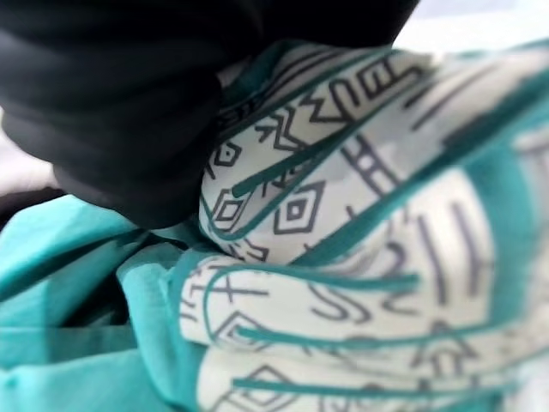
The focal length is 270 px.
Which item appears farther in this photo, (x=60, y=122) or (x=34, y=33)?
(x=60, y=122)

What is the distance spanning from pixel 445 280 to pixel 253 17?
8.4 cm

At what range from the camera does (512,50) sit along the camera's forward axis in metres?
0.070

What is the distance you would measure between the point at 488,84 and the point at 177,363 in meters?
0.105

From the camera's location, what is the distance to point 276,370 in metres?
0.090

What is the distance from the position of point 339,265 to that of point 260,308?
3.1 cm

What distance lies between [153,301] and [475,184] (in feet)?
0.303

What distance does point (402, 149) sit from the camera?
82mm

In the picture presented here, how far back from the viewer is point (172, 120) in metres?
0.076

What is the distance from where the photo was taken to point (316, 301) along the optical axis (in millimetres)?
64

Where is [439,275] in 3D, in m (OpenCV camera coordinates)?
(0.047, 0.015, 0.073)

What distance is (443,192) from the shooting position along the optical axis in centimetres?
7.4

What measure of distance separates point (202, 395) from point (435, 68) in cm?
11.8

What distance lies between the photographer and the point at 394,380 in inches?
3.31

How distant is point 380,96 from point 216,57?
1.97 inches

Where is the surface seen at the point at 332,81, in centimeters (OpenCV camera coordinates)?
(1.9, -3.8, 7.7)

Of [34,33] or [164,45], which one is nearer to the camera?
[34,33]

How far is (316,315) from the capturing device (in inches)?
2.49

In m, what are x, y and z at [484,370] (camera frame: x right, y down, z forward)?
(0.064, 0.044, 0.078)

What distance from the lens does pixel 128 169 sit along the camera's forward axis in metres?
0.080
